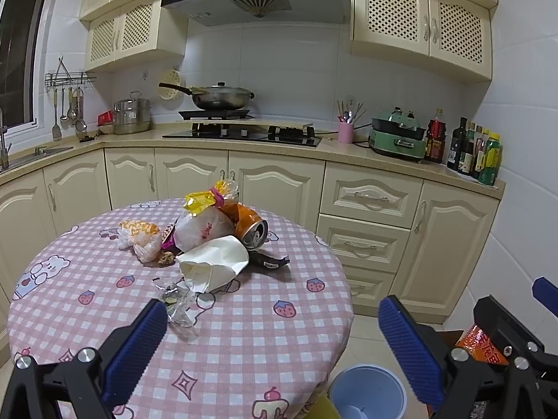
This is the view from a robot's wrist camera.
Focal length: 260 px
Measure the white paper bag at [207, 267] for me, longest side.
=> ~95 mm.
